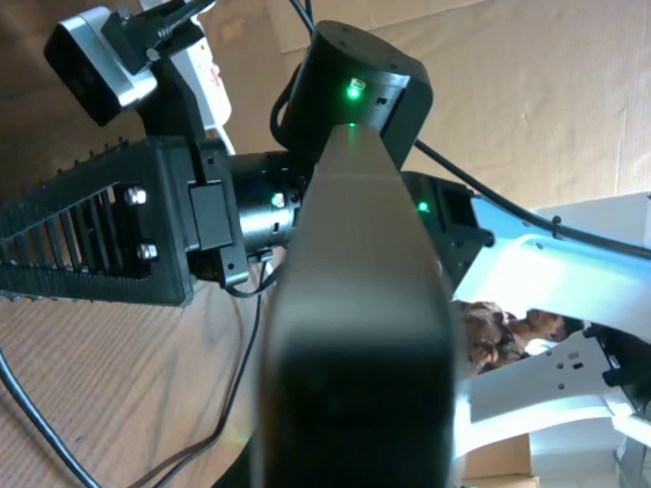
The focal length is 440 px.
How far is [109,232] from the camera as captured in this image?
0.555ft

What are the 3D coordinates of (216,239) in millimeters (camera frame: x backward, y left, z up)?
(-185, 45, 2)

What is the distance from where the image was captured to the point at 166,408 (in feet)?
1.064

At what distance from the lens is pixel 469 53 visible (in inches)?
29.52

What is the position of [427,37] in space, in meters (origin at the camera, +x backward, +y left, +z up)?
(-0.747, -0.176, 0.355)

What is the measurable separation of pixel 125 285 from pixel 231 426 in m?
0.289

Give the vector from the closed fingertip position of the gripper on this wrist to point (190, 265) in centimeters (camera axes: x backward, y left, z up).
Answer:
(-9.9, 6.1, 2.5)

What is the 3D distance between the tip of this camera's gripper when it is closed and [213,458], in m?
0.329

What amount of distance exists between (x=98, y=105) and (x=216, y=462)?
1.004 feet

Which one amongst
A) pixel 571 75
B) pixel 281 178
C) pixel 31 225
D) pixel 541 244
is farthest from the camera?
pixel 571 75

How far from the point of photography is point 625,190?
32.55 inches

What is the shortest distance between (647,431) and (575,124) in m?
0.609

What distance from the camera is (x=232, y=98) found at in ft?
1.779

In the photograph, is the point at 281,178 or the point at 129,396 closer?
the point at 281,178

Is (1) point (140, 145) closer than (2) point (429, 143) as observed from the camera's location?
Yes

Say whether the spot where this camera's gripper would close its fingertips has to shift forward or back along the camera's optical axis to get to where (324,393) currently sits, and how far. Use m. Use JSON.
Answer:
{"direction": "back", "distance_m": 0.055}

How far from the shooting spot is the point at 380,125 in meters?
0.218

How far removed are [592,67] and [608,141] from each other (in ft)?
0.470

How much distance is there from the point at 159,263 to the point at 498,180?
81.1cm

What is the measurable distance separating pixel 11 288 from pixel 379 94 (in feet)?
0.547

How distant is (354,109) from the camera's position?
210 mm

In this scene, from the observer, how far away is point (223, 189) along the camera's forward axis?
186 millimetres

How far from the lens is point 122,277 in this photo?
0.544 feet

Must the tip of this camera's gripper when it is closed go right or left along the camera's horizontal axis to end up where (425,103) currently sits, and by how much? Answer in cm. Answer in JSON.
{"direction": "right", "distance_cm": 4.8}

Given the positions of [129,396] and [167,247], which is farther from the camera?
[129,396]

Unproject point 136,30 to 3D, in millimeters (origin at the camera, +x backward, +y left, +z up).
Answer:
(-194, 83, 94)

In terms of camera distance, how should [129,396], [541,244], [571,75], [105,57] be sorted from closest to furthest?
[105,57], [541,244], [129,396], [571,75]
